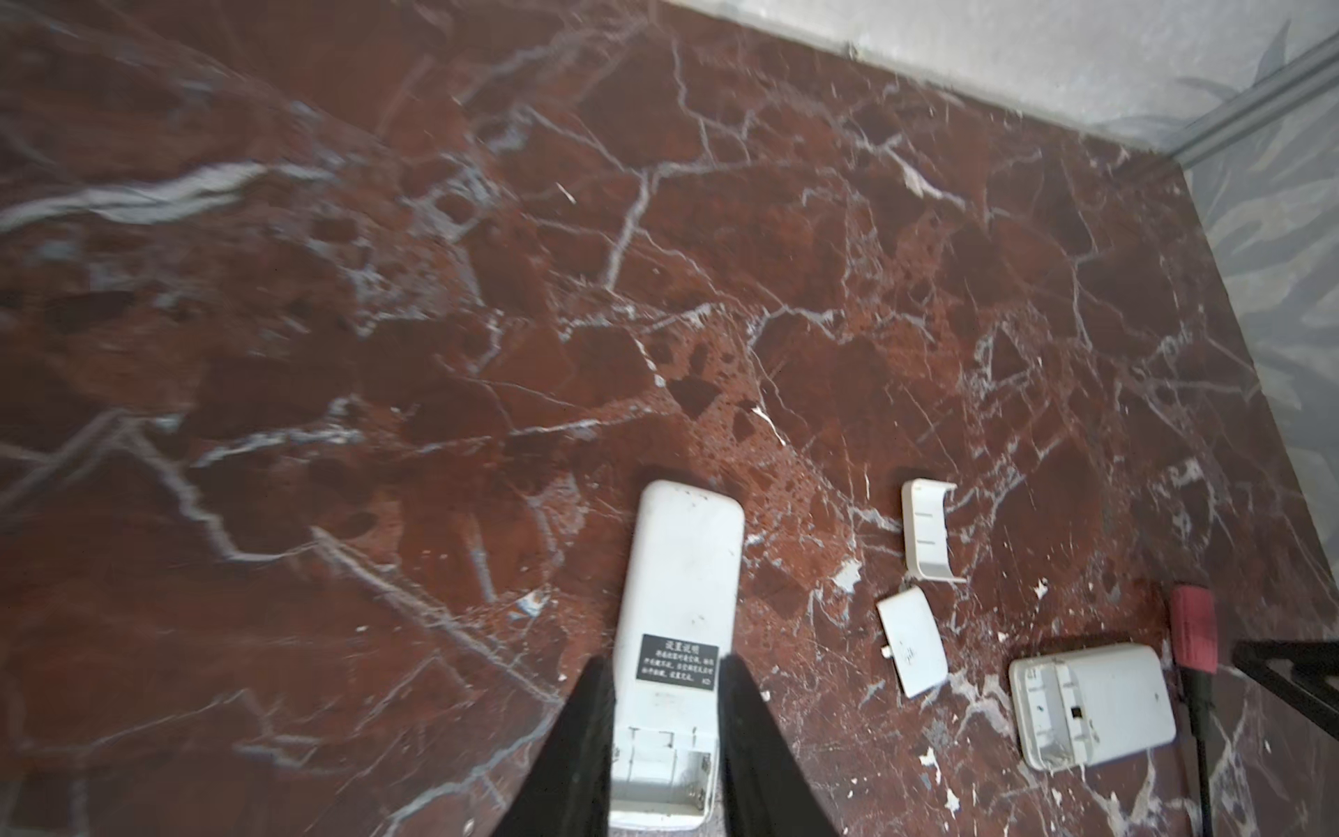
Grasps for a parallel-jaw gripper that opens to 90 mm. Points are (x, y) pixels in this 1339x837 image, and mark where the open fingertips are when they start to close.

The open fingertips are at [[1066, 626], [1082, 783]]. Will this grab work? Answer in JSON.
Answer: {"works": true}

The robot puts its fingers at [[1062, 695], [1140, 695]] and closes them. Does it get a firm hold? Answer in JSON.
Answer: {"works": false, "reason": "too_narrow"}

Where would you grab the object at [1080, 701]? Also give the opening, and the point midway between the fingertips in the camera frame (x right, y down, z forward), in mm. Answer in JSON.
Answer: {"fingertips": [[1070, 631], [1100, 770]], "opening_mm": 75, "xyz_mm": [268, 169, 300]}

